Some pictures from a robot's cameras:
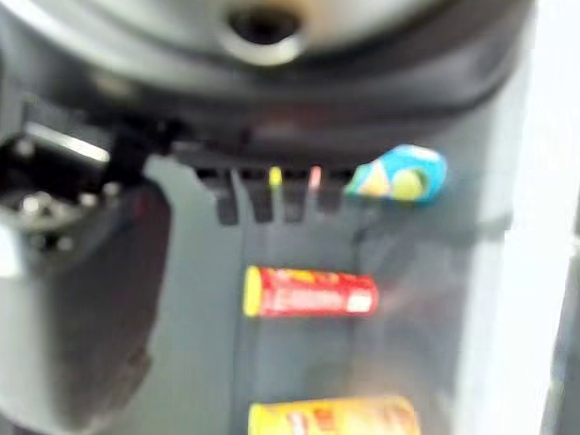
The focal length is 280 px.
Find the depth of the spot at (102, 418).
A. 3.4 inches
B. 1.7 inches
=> A. 3.4 inches
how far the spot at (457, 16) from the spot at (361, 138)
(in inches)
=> 1.1 inches
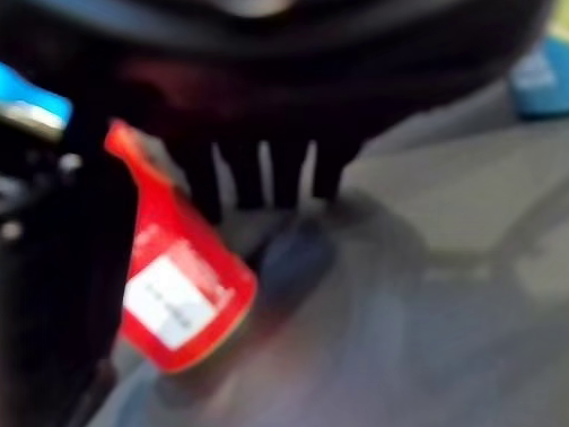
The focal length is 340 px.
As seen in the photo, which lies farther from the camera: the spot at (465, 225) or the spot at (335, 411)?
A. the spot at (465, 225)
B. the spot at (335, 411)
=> A. the spot at (465, 225)
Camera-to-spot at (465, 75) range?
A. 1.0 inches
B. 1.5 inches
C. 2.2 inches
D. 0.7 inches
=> C. 2.2 inches
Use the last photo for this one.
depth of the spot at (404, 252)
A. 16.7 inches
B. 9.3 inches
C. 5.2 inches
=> C. 5.2 inches
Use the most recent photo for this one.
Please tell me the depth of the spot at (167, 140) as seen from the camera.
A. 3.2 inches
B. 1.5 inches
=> A. 3.2 inches
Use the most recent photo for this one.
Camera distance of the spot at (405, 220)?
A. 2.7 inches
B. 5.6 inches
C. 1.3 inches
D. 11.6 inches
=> B. 5.6 inches
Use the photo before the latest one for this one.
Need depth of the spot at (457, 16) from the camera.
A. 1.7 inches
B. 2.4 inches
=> A. 1.7 inches
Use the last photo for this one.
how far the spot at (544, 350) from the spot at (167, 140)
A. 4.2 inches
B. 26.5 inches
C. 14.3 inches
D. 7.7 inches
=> A. 4.2 inches
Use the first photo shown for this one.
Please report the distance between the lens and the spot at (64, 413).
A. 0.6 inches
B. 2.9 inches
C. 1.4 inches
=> B. 2.9 inches
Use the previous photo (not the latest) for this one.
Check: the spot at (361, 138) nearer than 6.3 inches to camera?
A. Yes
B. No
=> A. Yes
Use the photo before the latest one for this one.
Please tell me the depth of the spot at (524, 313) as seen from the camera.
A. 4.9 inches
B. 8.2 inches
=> B. 8.2 inches
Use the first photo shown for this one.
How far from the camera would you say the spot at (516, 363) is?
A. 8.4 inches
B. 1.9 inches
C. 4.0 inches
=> A. 8.4 inches
